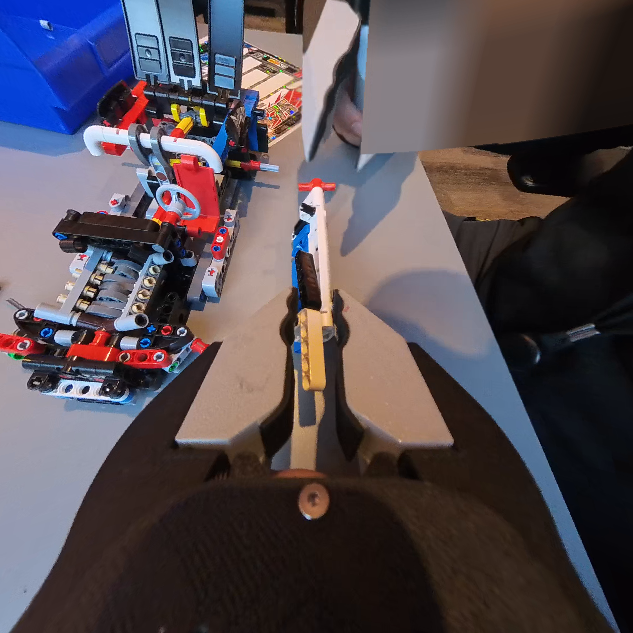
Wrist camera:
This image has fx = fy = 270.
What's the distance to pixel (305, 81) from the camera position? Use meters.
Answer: 0.164 m from the camera.
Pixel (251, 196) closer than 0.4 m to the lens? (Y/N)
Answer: Y
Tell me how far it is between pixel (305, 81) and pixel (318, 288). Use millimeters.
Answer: Just about 133 mm.
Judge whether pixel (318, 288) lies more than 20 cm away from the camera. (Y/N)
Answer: N
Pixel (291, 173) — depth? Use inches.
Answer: Roughly 9.9 in.
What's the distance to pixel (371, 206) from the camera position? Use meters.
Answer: 0.244 m.
